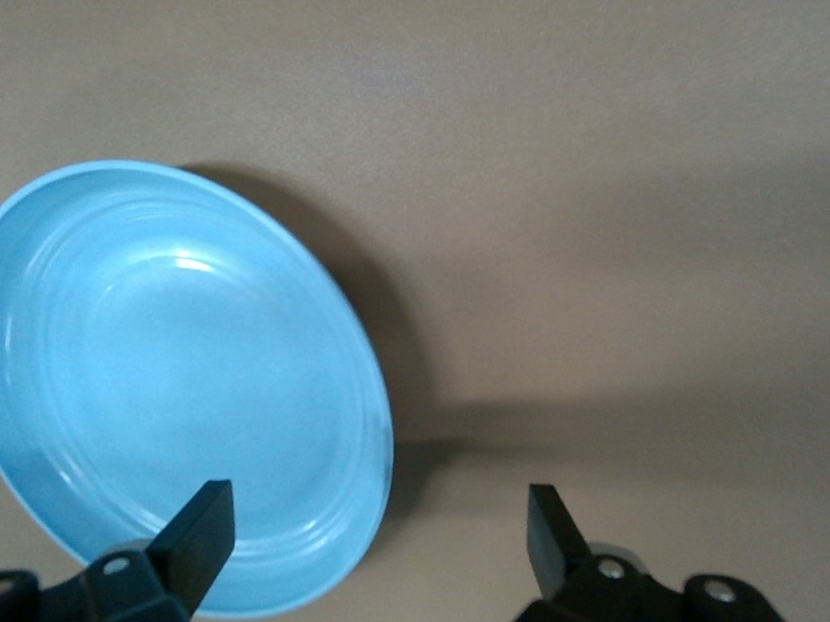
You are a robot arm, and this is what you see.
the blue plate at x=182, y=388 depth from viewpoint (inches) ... 8.6
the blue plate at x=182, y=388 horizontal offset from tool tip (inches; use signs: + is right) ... -3.6
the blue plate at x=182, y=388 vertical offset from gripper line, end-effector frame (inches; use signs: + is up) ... 0.8
